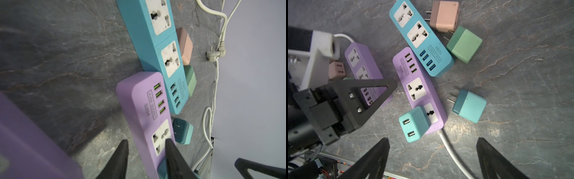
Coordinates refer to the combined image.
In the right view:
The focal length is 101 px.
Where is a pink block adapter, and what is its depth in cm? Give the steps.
Location: (444, 15)
Opposite edges: (430, 15), (458, 17)
Span in pixels = √((458 - 430)² + (17 - 15)²) = 28 px
True span ≈ 4.8 cm
Distance = focal length × true span / span in pixels = 101 × 4.8 / 28 = 17.3 cm
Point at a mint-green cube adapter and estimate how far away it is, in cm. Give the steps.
Location: (464, 44)
Opposite edges: (451, 36), (475, 52)
Span in pixels = √((475 - 451)² + (52 - 36)²) = 29 px
True span ≈ 4.6 cm
Distance = focal length × true span / span in pixels = 101 × 4.6 / 29 = 16.0 cm
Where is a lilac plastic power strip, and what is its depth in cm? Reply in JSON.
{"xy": [419, 89], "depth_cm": 19.0}
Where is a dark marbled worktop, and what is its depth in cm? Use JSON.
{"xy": [520, 77], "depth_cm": 16.2}
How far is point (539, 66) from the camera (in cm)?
15.3
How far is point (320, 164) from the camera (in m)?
0.36
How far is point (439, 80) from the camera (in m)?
0.21
